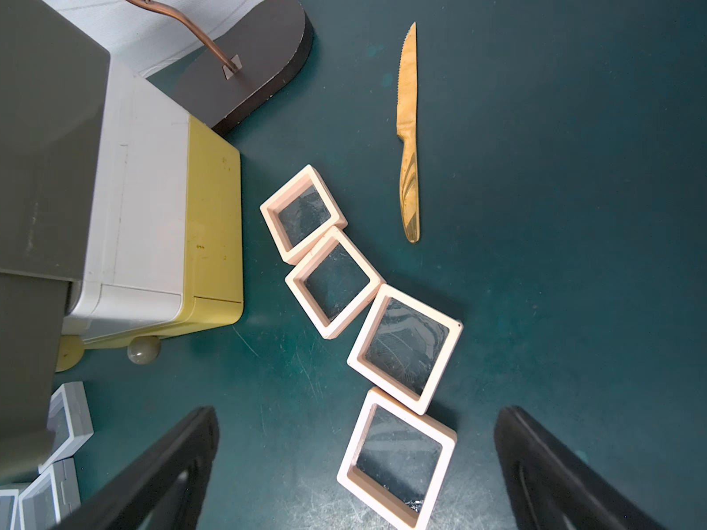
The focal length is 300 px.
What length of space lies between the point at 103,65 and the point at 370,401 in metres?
0.317

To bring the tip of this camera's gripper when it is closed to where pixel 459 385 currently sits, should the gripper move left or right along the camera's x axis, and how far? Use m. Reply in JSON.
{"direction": "right", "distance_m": 0.079}

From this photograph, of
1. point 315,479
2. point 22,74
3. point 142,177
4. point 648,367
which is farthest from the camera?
point 315,479

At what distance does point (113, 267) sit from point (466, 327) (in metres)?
0.262

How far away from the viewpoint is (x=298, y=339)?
0.947 ft

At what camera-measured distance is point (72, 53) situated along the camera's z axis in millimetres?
199

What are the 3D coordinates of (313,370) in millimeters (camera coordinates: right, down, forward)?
(-38, 91, 277)

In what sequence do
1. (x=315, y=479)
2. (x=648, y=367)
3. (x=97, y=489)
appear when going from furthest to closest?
(x=97, y=489)
(x=315, y=479)
(x=648, y=367)

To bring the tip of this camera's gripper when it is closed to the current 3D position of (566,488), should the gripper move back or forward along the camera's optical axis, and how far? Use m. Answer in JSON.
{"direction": "back", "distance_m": 0.028}

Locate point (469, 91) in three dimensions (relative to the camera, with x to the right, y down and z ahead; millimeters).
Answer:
(108, -152, 280)

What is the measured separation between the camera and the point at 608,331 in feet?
0.689

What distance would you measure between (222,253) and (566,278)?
30.1 centimetres

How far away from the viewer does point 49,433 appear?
0.528ft

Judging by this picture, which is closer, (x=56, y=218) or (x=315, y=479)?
(x=56, y=218)

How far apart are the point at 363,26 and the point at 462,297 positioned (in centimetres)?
31.0

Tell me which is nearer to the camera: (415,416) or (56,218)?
(56,218)

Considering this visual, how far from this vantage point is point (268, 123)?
363mm

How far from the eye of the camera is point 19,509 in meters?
0.339

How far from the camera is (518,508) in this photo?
0.086 meters

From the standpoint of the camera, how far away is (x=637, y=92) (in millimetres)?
232

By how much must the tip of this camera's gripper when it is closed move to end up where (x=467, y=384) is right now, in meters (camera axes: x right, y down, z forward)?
(0.084, 0.036, 0.137)

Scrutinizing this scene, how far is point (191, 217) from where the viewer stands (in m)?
0.269

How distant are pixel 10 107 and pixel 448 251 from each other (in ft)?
0.990

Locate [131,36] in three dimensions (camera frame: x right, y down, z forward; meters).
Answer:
(-0.347, -0.332, 0.448)

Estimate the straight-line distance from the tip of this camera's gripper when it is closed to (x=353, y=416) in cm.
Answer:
17.7

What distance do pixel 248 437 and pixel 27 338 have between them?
0.621 feet

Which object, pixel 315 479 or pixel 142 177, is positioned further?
pixel 315 479
